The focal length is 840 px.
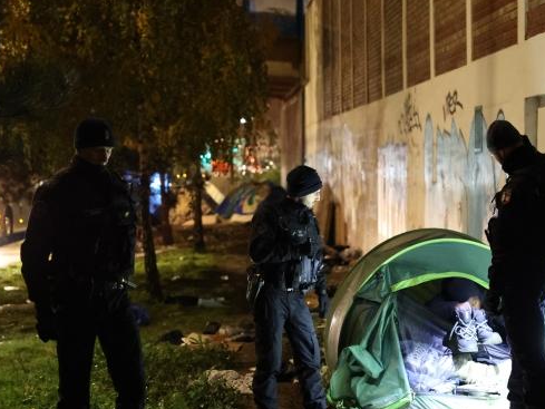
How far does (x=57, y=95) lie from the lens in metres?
8.95

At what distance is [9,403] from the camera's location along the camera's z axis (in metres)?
7.15

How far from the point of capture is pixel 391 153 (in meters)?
13.4

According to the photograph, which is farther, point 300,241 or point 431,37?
point 431,37

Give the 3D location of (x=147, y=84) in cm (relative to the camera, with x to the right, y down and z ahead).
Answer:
(-177, -170, 1208)

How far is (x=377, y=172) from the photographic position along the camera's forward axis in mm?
14628

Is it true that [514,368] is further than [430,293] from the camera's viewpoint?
No

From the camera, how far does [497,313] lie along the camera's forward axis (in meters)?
5.49

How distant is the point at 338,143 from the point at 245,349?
35.3ft

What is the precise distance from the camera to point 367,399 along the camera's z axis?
6.46 metres

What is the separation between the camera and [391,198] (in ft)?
43.8

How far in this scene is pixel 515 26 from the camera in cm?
777

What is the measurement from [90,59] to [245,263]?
6868 mm

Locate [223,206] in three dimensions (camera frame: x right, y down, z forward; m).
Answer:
(-1.48, 0.07, 25.73)

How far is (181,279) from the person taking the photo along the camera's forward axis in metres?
15.3

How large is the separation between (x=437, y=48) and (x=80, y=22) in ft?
16.2

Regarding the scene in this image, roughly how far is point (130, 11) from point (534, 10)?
6.25 metres

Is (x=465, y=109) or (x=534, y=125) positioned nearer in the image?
(x=534, y=125)

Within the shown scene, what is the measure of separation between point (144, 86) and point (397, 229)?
4365 millimetres

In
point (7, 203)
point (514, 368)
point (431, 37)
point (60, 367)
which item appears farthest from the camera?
point (7, 203)

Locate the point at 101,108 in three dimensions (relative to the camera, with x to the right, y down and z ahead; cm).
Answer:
(-242, -136, 1212)

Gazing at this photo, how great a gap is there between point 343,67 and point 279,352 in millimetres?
13265

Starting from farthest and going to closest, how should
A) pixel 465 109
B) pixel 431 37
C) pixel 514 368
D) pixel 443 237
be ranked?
pixel 431 37, pixel 465 109, pixel 443 237, pixel 514 368
